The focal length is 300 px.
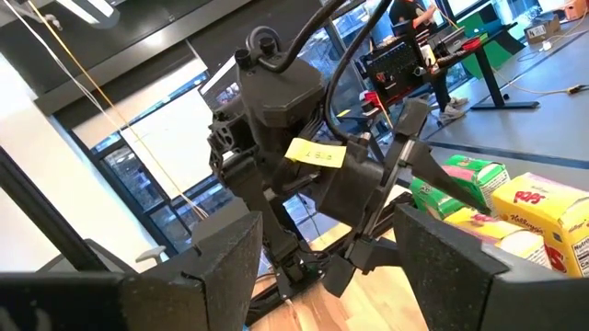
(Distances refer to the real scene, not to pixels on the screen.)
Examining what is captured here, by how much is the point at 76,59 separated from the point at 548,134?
467.7 centimetres

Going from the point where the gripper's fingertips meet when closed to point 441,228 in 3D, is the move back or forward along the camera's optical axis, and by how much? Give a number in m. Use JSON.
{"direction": "back", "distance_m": 0.026}

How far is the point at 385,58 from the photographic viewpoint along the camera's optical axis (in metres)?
2.372

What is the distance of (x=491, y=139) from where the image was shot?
2.624m

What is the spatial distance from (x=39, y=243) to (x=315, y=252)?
9.091 feet

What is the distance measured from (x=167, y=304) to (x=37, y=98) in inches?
176.36

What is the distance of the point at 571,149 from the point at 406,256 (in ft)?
8.548

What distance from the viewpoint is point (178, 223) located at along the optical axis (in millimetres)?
3689

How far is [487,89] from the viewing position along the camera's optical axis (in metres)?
3.518

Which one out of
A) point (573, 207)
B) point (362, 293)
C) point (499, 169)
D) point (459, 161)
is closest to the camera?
point (573, 207)

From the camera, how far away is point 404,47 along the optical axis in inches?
93.70

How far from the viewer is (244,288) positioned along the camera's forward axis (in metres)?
0.082

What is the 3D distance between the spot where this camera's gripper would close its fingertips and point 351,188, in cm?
14.3

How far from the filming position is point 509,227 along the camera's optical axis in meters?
0.230

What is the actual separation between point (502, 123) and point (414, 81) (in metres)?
1.032

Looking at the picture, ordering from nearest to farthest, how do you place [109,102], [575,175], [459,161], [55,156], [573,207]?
[573,207], [459,161], [575,175], [55,156], [109,102]

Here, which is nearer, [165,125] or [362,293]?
[362,293]

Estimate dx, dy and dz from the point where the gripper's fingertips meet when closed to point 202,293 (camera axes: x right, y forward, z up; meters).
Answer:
(-0.029, -0.052, -0.006)

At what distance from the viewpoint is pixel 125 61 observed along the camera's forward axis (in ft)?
11.228

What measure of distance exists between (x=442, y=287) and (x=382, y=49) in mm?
2587

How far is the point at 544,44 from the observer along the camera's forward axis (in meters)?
3.809

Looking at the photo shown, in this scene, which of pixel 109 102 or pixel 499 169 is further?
pixel 109 102

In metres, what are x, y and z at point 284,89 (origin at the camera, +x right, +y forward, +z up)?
(-0.012, 0.226, 0.058)

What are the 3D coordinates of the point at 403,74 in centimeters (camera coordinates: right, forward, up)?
(83.8, 241.3, 75.1)

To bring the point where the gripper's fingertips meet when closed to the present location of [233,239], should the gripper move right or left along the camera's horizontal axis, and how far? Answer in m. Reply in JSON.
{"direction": "left", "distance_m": 0.028}

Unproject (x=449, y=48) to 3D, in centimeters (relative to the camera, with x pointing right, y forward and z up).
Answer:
(131.6, 260.9, 104.3)

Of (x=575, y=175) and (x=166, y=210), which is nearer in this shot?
(x=575, y=175)
